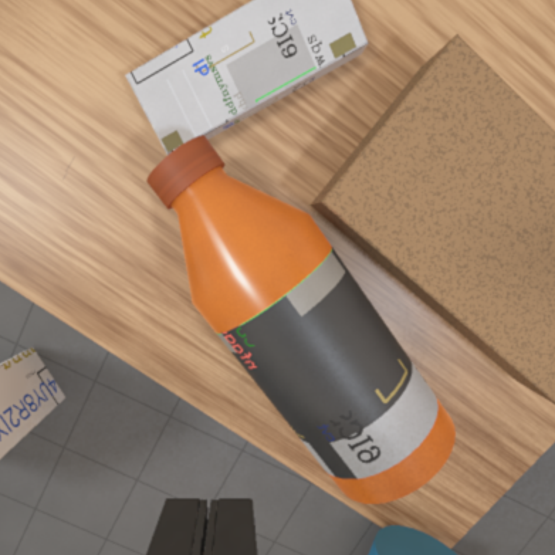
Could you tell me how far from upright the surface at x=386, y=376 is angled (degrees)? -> 56
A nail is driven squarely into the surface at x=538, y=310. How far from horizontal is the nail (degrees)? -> 90
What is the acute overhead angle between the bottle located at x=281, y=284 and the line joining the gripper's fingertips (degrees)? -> 53
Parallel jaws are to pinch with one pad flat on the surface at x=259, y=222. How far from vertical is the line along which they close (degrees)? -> 40
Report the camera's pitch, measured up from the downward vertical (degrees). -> 8
